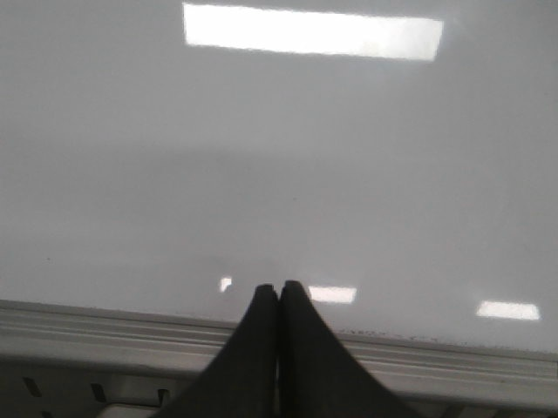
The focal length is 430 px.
camera-to-spot at pixel (332,276) distance (centimeters): 17.5
camera-to-spot at pixel (509,157) distance (centimeters): 18.7
camera-to-spot at pixel (390,310) distance (centimeters): 17.1
camera-to-spot at pixel (295,134) distance (centimeters): 18.2
camera-to-spot at pixel (378,21) distance (centimeters): 18.7
camera-to-spot at pixel (30,186) distance (centimeters): 17.4
